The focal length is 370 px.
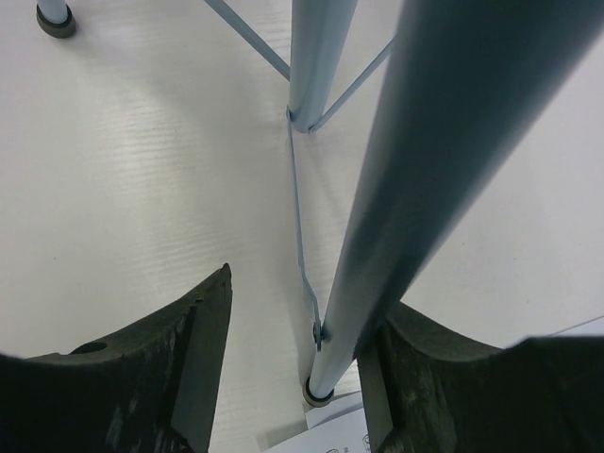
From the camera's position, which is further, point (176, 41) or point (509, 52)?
point (176, 41)

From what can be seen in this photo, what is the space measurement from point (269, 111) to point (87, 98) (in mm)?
119

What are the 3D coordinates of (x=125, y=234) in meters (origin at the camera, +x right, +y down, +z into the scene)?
(-0.116, 0.004, 0.240)

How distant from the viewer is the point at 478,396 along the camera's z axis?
4.8 cm

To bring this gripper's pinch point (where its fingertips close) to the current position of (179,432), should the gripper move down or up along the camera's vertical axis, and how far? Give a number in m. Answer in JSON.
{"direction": "down", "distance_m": 0.029}

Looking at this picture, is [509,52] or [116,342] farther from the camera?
[116,342]

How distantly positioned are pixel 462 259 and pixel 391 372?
19.0 cm

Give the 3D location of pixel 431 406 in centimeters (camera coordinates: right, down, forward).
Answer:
(2.0, 2.7, 5.7)

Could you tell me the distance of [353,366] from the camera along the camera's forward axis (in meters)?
0.24

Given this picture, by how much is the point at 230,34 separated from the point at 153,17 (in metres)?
0.05

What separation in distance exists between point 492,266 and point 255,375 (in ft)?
0.57

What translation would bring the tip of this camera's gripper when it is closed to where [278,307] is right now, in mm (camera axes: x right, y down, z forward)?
(-11, 32, 94)

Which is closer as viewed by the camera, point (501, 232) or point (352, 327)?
point (352, 327)

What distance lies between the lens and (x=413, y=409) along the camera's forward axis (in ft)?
0.21

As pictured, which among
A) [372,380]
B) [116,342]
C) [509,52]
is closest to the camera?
[509,52]

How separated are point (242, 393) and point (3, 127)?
231mm

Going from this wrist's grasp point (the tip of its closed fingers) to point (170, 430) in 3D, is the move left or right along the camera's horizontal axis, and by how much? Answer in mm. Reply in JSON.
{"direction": "left", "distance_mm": 24}

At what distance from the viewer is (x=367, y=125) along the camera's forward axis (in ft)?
0.81

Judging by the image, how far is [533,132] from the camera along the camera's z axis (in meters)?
0.25

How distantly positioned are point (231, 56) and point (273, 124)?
5.3cm

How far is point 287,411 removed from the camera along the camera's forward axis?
9.54 inches

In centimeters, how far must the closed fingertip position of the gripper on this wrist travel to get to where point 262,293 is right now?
9.9

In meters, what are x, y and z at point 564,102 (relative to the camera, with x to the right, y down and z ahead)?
(0.181, -0.088, 0.255)

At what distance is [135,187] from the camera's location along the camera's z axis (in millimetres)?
240

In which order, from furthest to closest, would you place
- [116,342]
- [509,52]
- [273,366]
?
1. [273,366]
2. [116,342]
3. [509,52]

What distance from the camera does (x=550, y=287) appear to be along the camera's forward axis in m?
0.25

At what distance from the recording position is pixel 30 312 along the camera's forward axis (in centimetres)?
23.6
